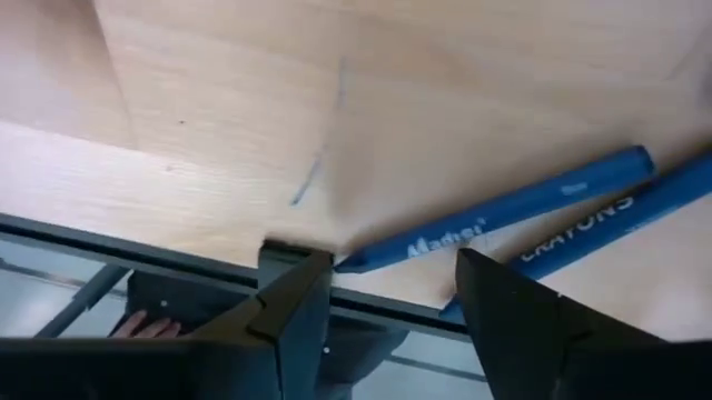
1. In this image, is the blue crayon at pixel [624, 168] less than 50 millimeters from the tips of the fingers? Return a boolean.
false
